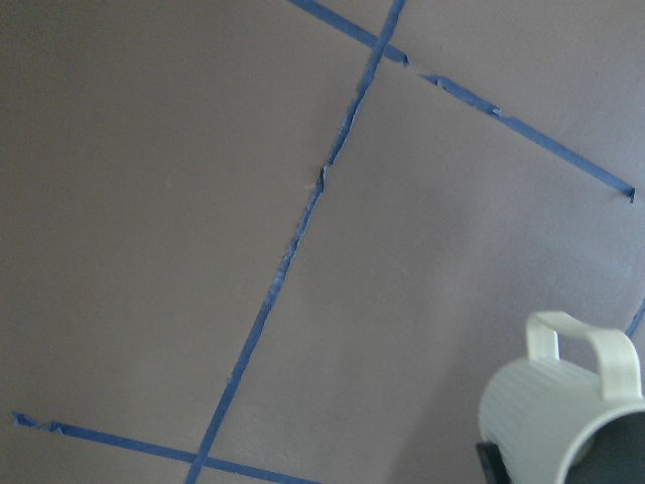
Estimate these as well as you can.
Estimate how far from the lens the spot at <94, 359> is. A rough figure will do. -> 39 centimetres
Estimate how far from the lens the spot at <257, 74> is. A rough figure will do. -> 37 centimetres
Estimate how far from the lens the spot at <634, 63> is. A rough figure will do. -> 44 centimetres
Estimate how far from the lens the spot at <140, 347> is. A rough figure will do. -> 39 centimetres
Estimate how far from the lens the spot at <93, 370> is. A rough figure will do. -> 39 centimetres
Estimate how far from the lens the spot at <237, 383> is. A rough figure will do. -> 42 centimetres
